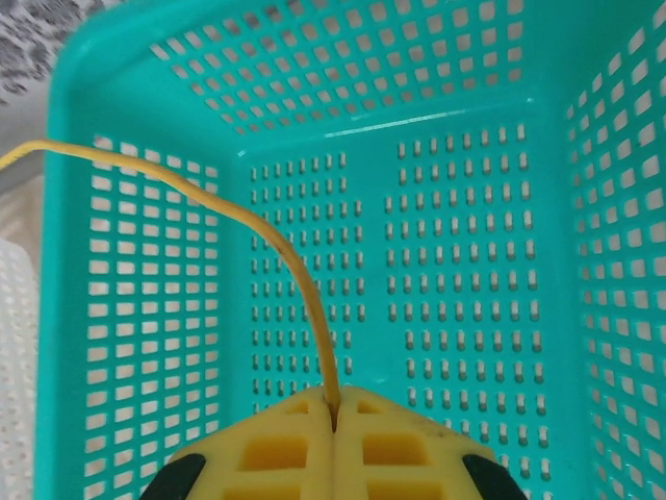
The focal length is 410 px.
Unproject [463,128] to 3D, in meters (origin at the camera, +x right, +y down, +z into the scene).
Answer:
(0.070, -0.067, 0.218)

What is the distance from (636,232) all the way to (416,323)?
0.357ft

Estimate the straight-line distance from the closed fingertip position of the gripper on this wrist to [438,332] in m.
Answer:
0.14

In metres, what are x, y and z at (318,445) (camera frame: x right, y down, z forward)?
(-0.002, 0.031, 0.066)

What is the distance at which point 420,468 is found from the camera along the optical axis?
0.197ft

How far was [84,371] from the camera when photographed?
0.631 ft

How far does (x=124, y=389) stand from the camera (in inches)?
8.14

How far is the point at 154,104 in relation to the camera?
8.38 inches

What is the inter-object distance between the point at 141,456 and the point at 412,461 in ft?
0.64

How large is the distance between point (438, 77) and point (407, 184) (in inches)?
2.24

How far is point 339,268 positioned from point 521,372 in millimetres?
110

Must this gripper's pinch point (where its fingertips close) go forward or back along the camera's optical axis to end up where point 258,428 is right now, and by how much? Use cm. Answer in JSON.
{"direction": "back", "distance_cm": 2.1}

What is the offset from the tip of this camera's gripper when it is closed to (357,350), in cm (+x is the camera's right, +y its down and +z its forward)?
(1.3, 1.9, 14.0)

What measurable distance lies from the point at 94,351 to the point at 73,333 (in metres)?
0.01

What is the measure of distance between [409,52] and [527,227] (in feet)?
0.34

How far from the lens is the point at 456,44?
0.594ft

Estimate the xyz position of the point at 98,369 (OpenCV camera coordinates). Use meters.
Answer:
(-0.114, 0.056, 0.197)

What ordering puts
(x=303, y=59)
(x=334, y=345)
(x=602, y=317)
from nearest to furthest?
1. (x=602, y=317)
2. (x=303, y=59)
3. (x=334, y=345)

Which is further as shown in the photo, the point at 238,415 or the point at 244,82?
the point at 238,415

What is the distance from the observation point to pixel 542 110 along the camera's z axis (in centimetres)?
20.0

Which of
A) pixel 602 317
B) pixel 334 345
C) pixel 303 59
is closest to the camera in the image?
pixel 602 317

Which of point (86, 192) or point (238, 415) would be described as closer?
point (86, 192)

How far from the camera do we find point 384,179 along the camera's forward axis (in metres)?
0.23

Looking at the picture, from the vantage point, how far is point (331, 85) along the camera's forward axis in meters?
0.21

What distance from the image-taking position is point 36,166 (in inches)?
14.67

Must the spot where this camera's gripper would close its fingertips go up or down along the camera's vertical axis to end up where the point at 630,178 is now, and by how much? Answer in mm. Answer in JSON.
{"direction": "up", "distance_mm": 63}

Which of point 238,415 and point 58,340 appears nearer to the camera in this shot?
point 58,340
